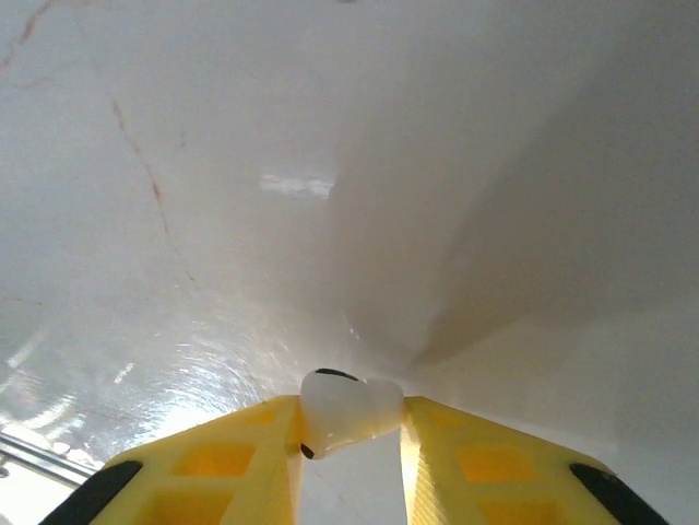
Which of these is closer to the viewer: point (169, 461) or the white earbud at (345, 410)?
point (169, 461)
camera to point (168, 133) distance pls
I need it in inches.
3.1 in
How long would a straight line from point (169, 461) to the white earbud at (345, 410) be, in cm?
3.3 cm
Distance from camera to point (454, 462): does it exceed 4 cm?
yes
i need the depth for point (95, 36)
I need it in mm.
71 mm
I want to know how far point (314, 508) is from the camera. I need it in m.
0.163 m
